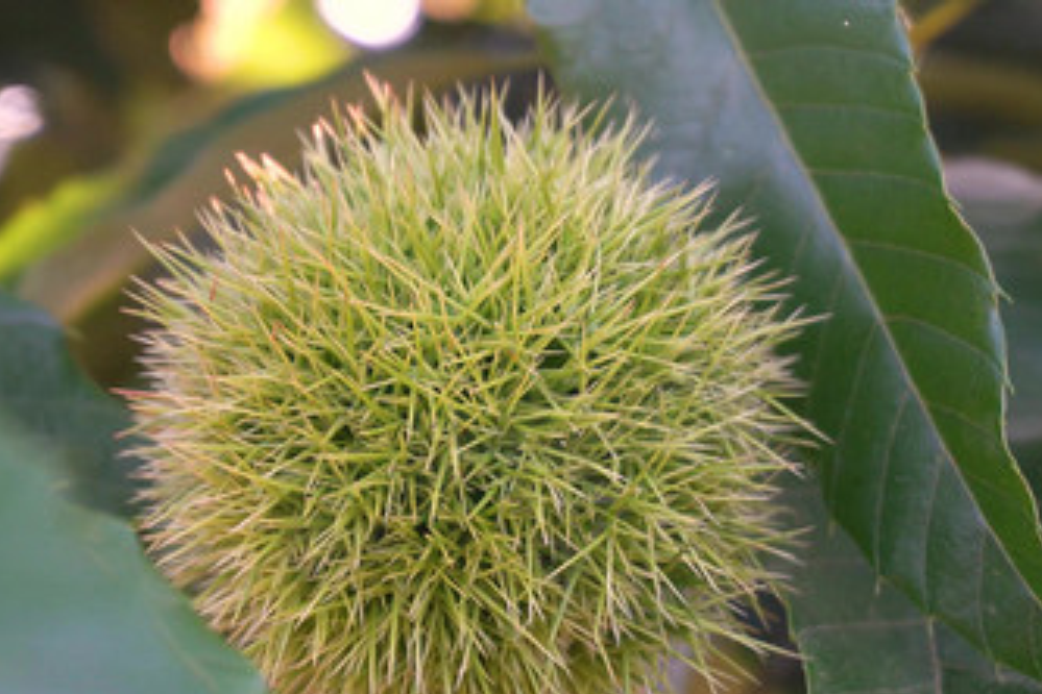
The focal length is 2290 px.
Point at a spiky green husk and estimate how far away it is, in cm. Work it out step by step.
Location: (464, 423)
Endpoints: (158, 254), (765, 579)
Size in pixels = √((765 - 158)² + (579 - 254)²) = 689 px
Physical size ≈ 7.0 cm
Depth = focal length × physical size / size in pixels = 2290 × 7.0 / 689 = 23.3 cm
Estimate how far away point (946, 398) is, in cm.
23.1
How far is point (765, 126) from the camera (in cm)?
24.8
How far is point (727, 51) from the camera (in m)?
0.249
